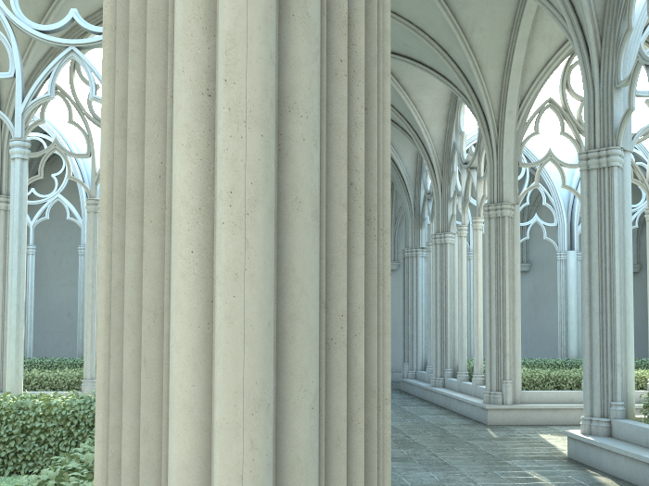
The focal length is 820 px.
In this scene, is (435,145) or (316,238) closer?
(316,238)

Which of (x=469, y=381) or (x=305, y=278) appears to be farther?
(x=469, y=381)

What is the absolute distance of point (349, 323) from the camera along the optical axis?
1913 mm

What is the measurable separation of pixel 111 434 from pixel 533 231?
27838mm

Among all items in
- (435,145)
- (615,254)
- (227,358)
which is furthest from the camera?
(435,145)

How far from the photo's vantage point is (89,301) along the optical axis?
14.7 m

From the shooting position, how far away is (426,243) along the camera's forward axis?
21.7 metres

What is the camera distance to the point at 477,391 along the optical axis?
1660cm

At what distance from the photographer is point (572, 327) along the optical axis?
23.8m

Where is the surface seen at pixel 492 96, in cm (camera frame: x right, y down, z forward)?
(311, -270, 1536)

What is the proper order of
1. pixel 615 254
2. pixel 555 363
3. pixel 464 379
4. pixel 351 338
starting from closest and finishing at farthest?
pixel 351 338, pixel 615 254, pixel 464 379, pixel 555 363

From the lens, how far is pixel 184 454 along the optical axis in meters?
1.73

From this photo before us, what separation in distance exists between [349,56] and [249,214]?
52cm

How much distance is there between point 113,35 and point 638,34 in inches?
411

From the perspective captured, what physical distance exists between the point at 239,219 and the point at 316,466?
0.57 meters

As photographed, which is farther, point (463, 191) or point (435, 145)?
point (435, 145)

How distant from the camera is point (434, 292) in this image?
19.9 m

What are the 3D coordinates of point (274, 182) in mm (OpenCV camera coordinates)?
(-106, -128, 1765)

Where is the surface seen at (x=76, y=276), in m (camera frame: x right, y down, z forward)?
(-8.20, 1.11, 27.14)

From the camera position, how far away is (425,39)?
15.8 m

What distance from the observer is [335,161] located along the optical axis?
1.92m

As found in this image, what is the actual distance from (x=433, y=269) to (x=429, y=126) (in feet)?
11.3

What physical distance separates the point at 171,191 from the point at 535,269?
2770cm
